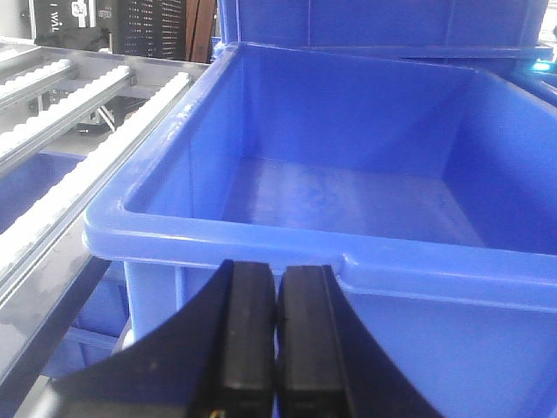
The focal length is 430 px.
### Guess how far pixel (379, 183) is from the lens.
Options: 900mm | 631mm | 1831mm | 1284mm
631mm

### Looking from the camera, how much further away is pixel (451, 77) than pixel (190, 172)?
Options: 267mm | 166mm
267mm

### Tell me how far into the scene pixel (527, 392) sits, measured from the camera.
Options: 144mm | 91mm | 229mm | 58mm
229mm

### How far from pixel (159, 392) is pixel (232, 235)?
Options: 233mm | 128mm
128mm

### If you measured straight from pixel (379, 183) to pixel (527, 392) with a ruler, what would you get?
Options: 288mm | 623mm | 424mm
424mm

